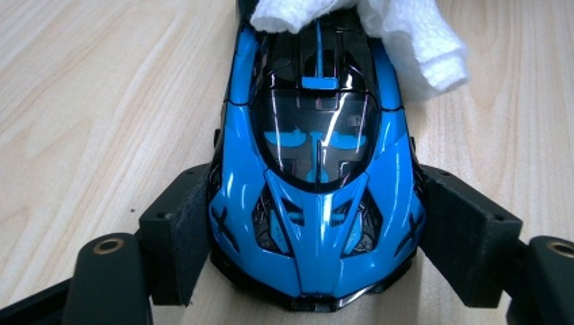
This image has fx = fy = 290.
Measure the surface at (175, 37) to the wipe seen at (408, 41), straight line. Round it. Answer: 11 centimetres.
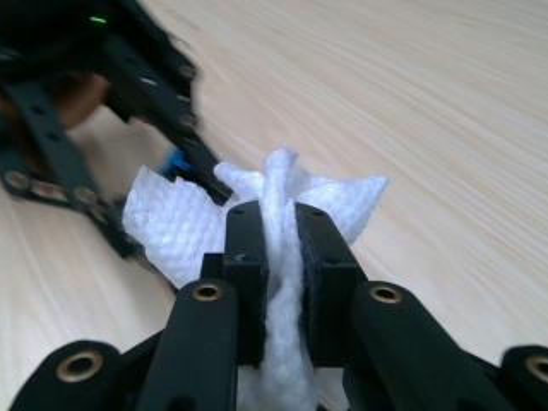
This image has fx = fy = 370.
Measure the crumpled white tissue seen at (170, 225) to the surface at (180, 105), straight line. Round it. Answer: 6 centimetres.
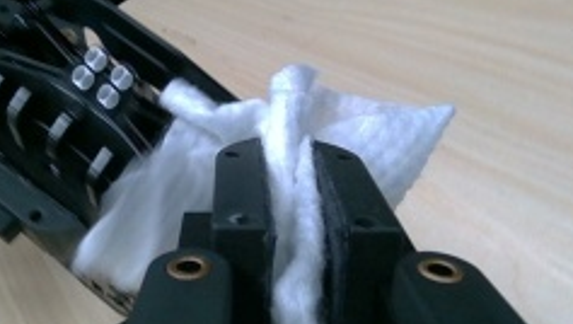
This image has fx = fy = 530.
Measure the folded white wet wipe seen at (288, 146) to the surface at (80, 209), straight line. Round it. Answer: 7 centimetres.
